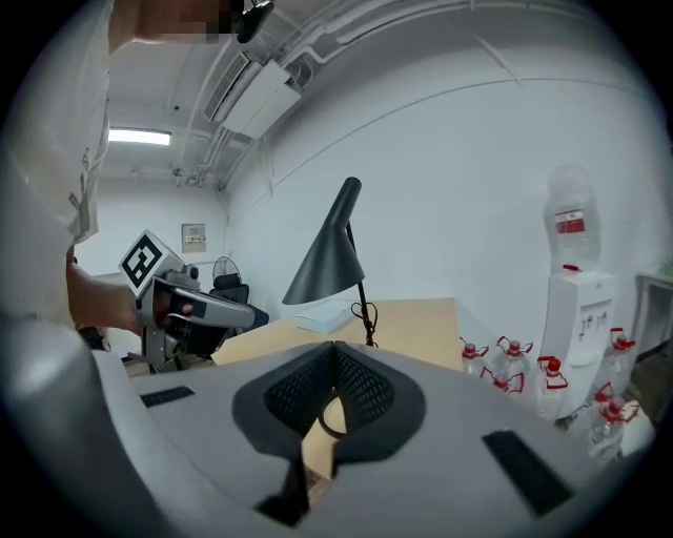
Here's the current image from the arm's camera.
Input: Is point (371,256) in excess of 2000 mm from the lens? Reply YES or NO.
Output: NO
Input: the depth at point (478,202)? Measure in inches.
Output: 27.3 in
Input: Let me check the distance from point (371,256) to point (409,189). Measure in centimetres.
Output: 52.6 cm
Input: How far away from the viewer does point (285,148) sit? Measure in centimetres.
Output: 156.1 cm
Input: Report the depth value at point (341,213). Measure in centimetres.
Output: 30.9 cm
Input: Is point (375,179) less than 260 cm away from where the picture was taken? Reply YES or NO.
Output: YES
